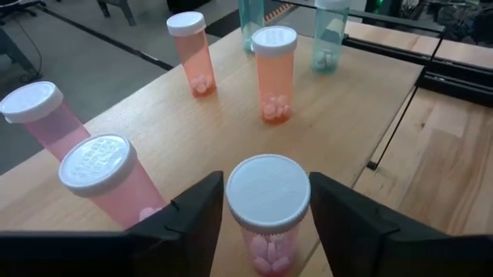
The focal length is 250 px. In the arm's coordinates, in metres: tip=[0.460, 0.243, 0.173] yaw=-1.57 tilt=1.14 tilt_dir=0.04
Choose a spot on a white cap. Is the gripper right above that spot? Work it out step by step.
White cap: pixel (268, 188)
Going straight down, the gripper lands at: (274, 220)
Error right in the picture ≈ -0.002 m
Error up in the picture ≈ -0.018 m (measured parallel to the ground, though from here the point appears above the landing spot)
Picture right, in the arm's axes = (cos(yaw), sin(yaw)) = (cos(-1.57), sin(-1.57)) = (0.001, -1.000)
Picture up, in the arm's axes = (-sin(yaw), cos(yaw)) = (1.000, 0.001)
Move = error right × picture right + error up × picture up = -0.002 × (0.001, -1.000) + (-0.018) × (1.000, 0.001) = (-0.018, 0.002) m
New position = tip + move = (0.460, 0.243) + (-0.018, 0.002) = (0.442, 0.245) m
Distance to move = √((-0.018)² + 0.002²) = 0.018 m
Lined up (within 0.02 m)? 0.018 < 0.02, so yes
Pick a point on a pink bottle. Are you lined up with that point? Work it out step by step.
Pink bottle: pixel (268, 204)
Going straight down, the gripper lands at: (274, 220)
Error right in the picture ≈ -0.002 m
Error up in the picture ≈ -0.023 m (measured parallel to the ground, though from here the point appears above the landing spot)
Picture right, in the arm's axes = (cos(yaw), sin(yaw)) = (cos(-1.57), sin(-1.57)) = (0.001, -1.000)
Picture up, in the arm's axes = (-sin(yaw), cos(yaw)) = (1.000, 0.001)
Move = error right × picture right + error up × picture up = -0.002 × (0.001, -1.000) + (-0.023) × (1.000, 0.001) = (-0.023, 0.002) m
New position = tip + move = (0.460, 0.243) + (-0.023, 0.002) = (0.437, 0.245) m
Distance to move = √((-0.023)² + 0.002²) = 0.023 m
Lined up (within 0.02 m)? 0.023 ≥ 0.02, so no
